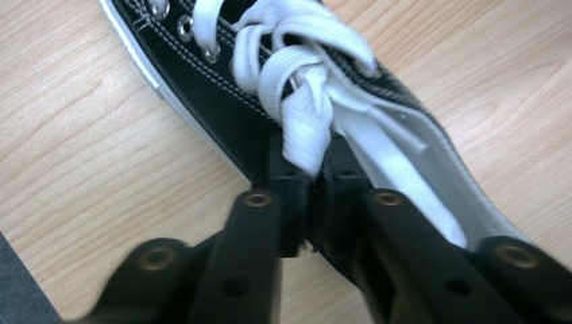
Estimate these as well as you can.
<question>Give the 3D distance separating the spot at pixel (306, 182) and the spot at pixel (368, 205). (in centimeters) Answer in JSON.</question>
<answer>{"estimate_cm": 2.2}</answer>
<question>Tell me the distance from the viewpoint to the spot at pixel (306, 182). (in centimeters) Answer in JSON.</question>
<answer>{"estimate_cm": 9.0}</answer>
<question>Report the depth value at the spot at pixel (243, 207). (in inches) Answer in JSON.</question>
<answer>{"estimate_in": 2.9}</answer>
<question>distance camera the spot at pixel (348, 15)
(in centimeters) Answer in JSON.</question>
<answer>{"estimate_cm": 16.6}</answer>
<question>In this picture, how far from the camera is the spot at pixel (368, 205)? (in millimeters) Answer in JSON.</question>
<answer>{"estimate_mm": 74}</answer>
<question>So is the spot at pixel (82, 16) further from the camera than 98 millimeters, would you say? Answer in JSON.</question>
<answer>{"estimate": true}</answer>
